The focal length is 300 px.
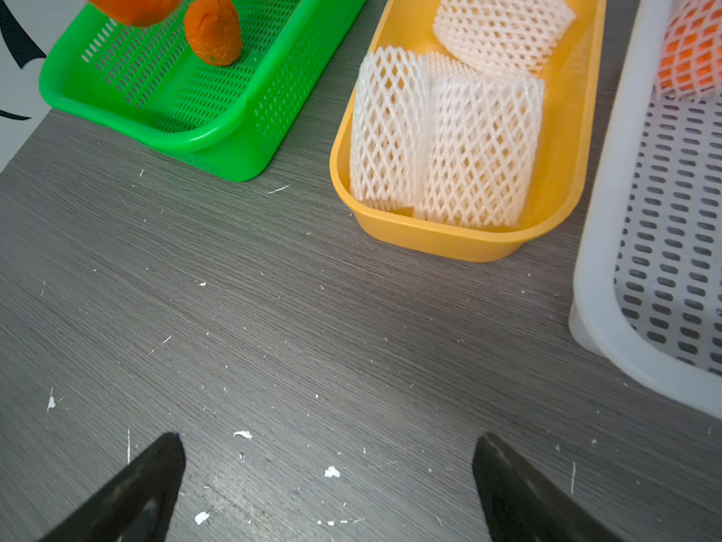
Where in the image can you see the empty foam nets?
[446,150]

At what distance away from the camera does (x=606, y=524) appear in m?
0.191

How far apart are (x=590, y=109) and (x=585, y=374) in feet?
0.522

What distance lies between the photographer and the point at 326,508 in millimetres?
210

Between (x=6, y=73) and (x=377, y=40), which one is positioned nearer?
(x=377, y=40)

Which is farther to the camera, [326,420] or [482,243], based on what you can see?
[326,420]

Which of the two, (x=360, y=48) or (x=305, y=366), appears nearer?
(x=305, y=366)

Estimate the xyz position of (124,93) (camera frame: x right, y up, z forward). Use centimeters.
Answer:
(-28.1, 19.7, 33.5)

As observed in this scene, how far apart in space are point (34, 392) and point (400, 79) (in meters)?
0.429

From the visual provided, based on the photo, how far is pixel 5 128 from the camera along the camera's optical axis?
1.398 ft

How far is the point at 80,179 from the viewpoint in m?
0.364

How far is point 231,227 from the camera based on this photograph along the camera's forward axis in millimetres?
302

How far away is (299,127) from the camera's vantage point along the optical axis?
332mm

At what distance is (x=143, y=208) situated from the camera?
329 mm

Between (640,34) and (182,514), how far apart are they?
405 mm

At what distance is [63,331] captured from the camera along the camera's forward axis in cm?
29.0

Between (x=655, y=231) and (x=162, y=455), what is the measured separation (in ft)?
1.042

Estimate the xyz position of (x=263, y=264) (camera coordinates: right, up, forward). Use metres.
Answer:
(-0.094, 0.006, 0.282)
